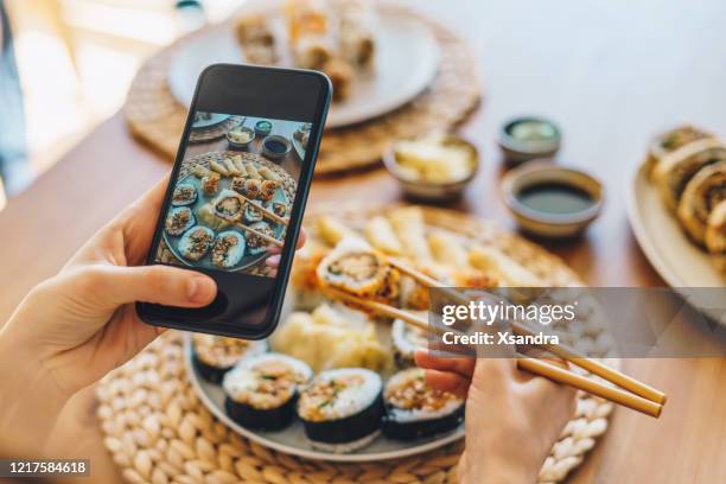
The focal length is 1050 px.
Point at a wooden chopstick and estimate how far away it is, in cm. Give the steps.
Location: (521, 361)
Opposite edges: (322, 287), (661, 411)
Size in pixels = sqrt((661 - 322)^2 + (411 - 287)^2) = 361 px
Real size: about 19.1 cm
Distance from the camera = focal length * real size / size in pixels = 1050 * 19.1 / 361 = 55.6 cm
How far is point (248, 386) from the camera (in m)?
0.644
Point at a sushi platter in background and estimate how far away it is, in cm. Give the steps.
Location: (357, 349)
Opposite edges: (236, 431), (514, 235)
Size in pixels = sqrt((514 - 236)^2 + (431 - 235)^2) = 340 px
Real size: about 22.0 cm
Distance from the camera = focal length * real size / size in pixels = 1050 * 22.0 / 340 = 67.9 cm
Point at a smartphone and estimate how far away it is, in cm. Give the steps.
Location: (241, 195)
Opposite edges: (208, 332), (269, 69)
Size in pixels = sqrt((269 - 208)^2 + (332 - 69)^2) = 270 px
Real size: about 15.5 cm
Distance from the camera = focal length * real size / size in pixels = 1050 * 15.5 / 270 = 60.3 cm
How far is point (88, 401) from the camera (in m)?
0.678
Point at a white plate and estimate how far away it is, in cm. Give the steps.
Location: (298, 434)
Opposite edges: (193, 387), (462, 437)
Size in pixels = sqrt((462 - 193)^2 + (437 - 387)^2) = 274 px
Real size: about 16.5 cm
Distance from the camera = focal length * real size / size in pixels = 1050 * 16.5 / 274 = 63.2 cm
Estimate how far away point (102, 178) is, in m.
0.899
